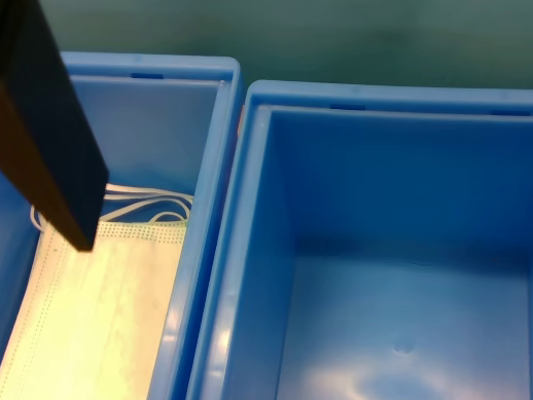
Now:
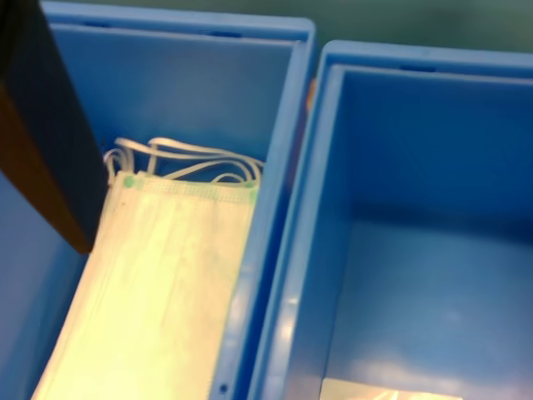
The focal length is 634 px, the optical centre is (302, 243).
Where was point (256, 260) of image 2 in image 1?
[180, 322]
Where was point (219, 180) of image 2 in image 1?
[157, 219]
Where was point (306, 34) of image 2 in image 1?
[230, 73]
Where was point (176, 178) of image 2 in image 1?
[111, 219]
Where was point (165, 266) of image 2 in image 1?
[100, 316]
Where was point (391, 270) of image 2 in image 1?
[338, 308]
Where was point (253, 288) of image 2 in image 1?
[177, 353]
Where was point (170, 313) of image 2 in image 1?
[106, 366]
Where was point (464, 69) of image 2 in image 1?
[394, 107]
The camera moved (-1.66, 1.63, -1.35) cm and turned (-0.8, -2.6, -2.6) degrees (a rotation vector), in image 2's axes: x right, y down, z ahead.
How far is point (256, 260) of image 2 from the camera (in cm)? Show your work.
Same point in image 1: (180, 322)
Lens distortion: small
With the camera's turn undone = (180, 322) rotated by (0.8, 2.6, 2.6) degrees = (207, 308)
Parallax in x = 207 - 256 = -49 px
Pixels from centre = 207 - 302 = -95 px
Depth = (focal length * move right - pixels from centre * move ahead) / parallax = (634 * (-1.66) - (-95) * (-1.35)) / (-49) = (-1052.44 - 128.25) / (-49) = -1180.69 / (-49) = 24.1 cm
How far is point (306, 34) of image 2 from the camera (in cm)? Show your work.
Same point in image 1: (230, 73)
Lens distortion: small
With the camera's turn undone = (230, 73) rotated by (0.8, 2.6, 2.6) degrees = (267, 62)
Parallax in x = 267 - 306 = -39 px
Pixels from centre = 267 - 302 = -35 px
Depth = (focal length * move right - pixels from centre * move ahead) / parallax = (634 * (-1.66) - (-35) * (-1.35)) / (-39) = (-1052.44 - 47.25) / (-39) = -1099.69 / (-39) = 28.2 cm
